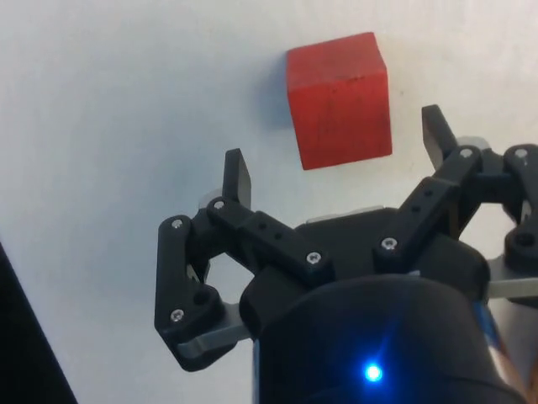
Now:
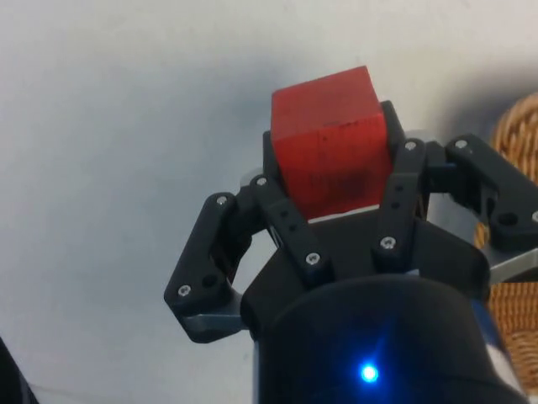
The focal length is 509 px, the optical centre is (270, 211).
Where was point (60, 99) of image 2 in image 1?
[159, 166]
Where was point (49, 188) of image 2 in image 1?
[133, 244]
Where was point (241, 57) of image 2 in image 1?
hidden
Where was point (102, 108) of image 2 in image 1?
[198, 176]
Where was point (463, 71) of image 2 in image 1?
out of view
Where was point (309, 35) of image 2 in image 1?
hidden
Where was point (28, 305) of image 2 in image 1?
[94, 345]
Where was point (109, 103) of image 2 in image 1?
[207, 171]
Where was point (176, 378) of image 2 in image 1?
out of view
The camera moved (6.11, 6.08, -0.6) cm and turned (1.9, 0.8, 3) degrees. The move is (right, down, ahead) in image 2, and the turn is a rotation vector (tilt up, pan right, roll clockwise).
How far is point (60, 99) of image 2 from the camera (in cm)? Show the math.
In image 1: (159, 166)
Lens distortion: small
With the camera's turn undone = (159, 166) rotated by (-1.9, -0.8, -3) degrees = (150, 189)
Disparity in x = 150 - 60 = 90 px
Pixels from centre = 150 - 270 = -120 px
Depth = (focal length * move right - pixels from centre * move ahead) / disparity = (509 * 6.11 - (-120) * (-0.6)) / 90 = (3109.99 - 72) / 90 = 3037.99 / 90 = 33.8 cm
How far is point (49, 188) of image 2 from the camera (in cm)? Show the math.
In image 1: (133, 244)
Lens distortion: small
With the camera's turn undone = (133, 244) rotated by (-1.9, -0.8, -3) degrees = (127, 269)
Disparity in y = 269 - 188 = 81 px
Pixels from centre = 269 - 211 = 58 px
Depth = (focal length * move down - pixels from centre * move ahead) / disparity = (509 * 6.08 - 58 * (-0.6)) / 81 = (3094.72 - (-34.8)) / 81 = 3129.52 / 81 = 38.6 cm
